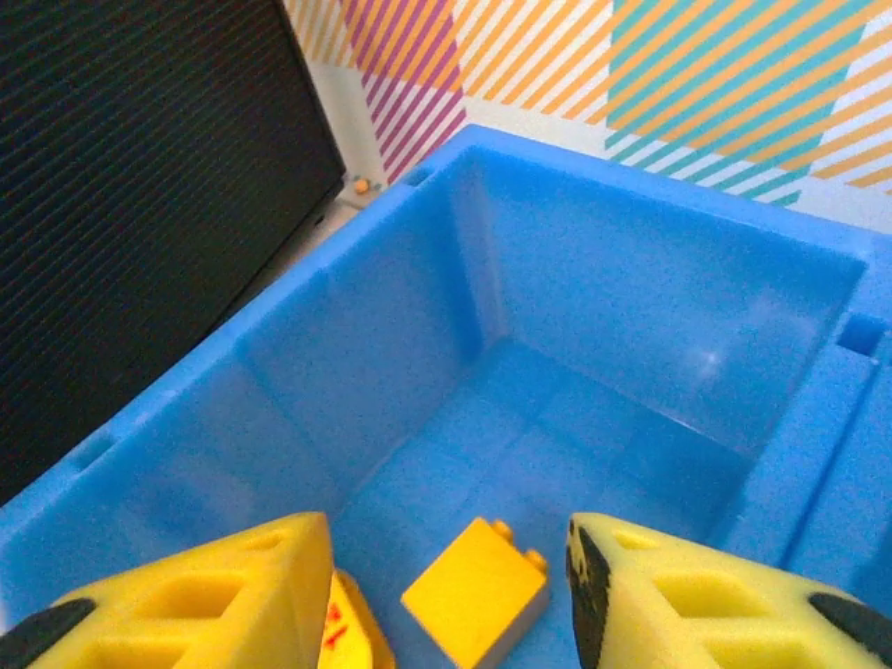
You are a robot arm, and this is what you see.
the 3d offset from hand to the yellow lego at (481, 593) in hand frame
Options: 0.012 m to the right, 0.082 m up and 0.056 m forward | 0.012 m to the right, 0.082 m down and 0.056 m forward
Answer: 0.012 m to the right, 0.082 m down and 0.056 m forward
